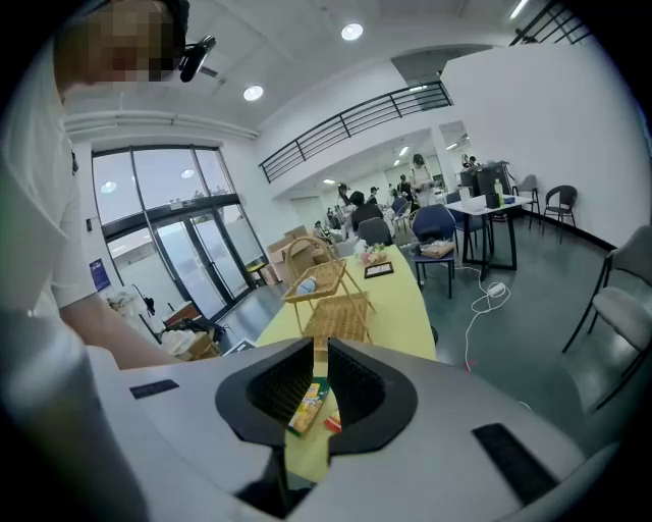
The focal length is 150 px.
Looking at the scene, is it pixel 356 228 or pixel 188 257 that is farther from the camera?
pixel 188 257

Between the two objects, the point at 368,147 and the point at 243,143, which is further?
the point at 243,143

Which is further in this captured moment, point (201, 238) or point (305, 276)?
point (201, 238)

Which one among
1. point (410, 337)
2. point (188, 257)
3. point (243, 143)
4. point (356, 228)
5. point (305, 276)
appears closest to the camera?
point (410, 337)

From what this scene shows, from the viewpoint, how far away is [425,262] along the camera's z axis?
1.246m

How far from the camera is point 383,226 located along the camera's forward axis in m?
2.001

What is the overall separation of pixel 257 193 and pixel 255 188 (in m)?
0.172

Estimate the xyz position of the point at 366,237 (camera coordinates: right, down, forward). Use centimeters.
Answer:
(60.7, -36.2, 210.0)

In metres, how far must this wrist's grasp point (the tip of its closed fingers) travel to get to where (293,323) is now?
0.616

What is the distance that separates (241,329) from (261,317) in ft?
1.274

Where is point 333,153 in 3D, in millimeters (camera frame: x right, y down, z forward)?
(296, -2990, 3700)

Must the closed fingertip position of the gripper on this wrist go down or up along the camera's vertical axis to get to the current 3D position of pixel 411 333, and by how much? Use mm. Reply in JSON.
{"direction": "down", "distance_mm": 150}

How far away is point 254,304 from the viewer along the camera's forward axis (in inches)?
121.98

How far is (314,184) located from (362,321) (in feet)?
18.794

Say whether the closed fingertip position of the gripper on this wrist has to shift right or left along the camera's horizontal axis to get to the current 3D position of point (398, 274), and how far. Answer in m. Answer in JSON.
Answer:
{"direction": "right", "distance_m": 0.366}

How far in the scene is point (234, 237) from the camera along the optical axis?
380.4 centimetres

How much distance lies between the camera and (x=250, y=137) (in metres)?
3.981

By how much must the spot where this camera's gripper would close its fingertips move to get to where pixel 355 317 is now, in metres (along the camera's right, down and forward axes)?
(0.121, 0.141, 0.417)

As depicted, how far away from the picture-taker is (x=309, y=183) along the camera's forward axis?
4848mm

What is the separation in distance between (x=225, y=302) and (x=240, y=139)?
4945mm

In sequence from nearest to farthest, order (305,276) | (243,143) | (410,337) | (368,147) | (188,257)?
1. (410,337)
2. (305,276)
3. (188,257)
4. (368,147)
5. (243,143)

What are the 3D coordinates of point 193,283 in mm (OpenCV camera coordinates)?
(-2719, 441, 2669)

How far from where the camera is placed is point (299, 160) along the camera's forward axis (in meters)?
4.172

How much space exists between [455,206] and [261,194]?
4.831 metres

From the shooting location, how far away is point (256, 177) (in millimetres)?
4307

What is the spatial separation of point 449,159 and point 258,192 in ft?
17.741

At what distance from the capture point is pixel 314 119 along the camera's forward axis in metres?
3.498
